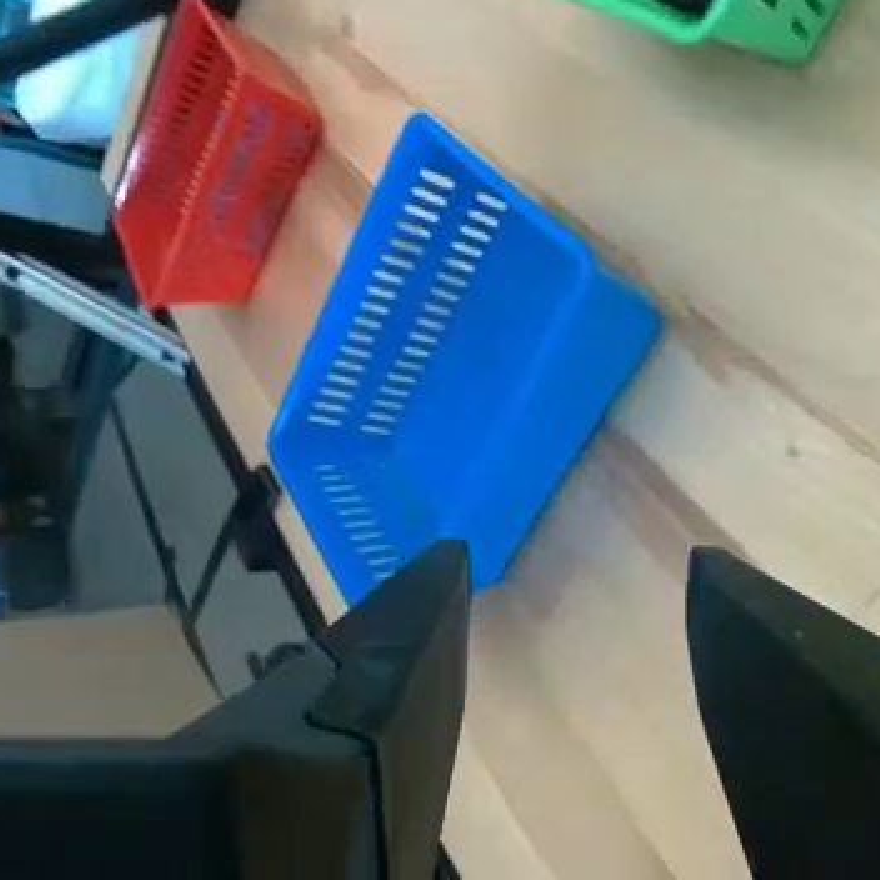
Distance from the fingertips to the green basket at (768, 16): 0.170 metres.
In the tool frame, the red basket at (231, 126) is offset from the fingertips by 0.150 metres left, 0.059 metres up and 0.337 metres forward.
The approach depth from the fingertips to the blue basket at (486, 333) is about 0.223 metres.
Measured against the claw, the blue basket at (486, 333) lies left.
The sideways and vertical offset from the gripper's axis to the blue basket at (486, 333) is 0.020 metres left and 0.020 metres down.
